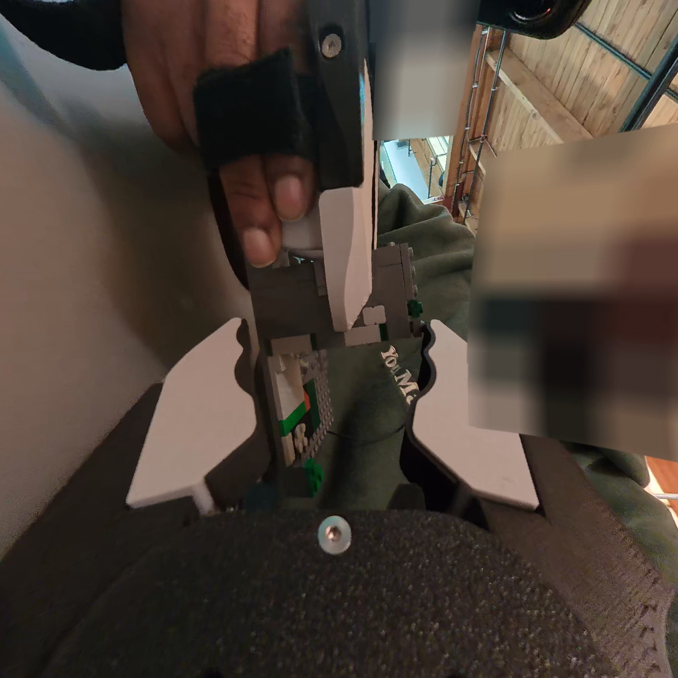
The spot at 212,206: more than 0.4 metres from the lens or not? no
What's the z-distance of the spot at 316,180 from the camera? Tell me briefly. Somewhere near 0.107 metres.
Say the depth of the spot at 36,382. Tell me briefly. 0.102 metres.
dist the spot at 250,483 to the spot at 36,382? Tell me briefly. Just about 0.094 metres.
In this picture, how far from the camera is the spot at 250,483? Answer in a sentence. The depth is 0.072 metres.
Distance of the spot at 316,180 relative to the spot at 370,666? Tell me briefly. Somewhere around 0.124 metres.
